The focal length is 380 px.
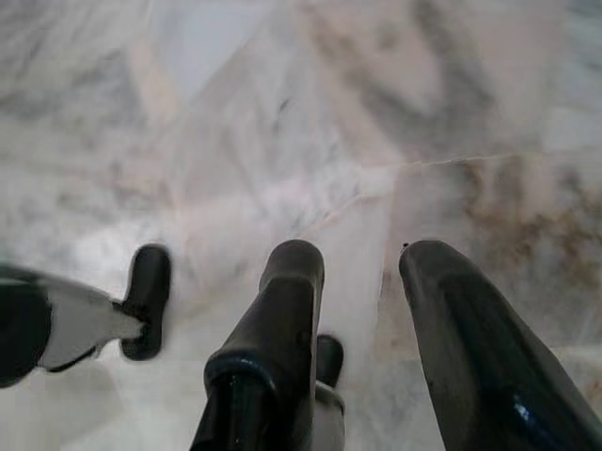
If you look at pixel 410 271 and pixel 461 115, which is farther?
pixel 461 115

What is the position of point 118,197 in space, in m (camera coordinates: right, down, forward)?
(-0.308, -0.040, 0.659)

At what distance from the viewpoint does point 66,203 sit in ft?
2.187

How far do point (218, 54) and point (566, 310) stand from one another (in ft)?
2.317

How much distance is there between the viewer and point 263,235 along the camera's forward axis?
2.071 ft

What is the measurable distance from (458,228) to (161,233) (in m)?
0.491

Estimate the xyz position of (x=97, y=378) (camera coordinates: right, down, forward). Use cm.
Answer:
(-33.7, 26.7, 64.1)

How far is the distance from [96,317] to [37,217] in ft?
1.138

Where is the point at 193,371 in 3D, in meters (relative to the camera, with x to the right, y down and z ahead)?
(-0.171, 0.251, 0.627)

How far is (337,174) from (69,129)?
48.7 centimetres

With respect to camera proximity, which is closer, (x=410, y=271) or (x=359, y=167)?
(x=410, y=271)

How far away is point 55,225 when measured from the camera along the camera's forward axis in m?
0.664

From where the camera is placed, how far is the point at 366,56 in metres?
0.639

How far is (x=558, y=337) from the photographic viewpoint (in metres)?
0.569

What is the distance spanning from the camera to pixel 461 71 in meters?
0.620

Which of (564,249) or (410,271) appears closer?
(410,271)

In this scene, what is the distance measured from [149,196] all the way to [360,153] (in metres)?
0.368

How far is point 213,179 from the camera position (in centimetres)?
64.7

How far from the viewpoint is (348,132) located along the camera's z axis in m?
0.630

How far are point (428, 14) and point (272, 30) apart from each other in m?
0.268

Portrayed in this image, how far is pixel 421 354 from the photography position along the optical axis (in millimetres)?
86
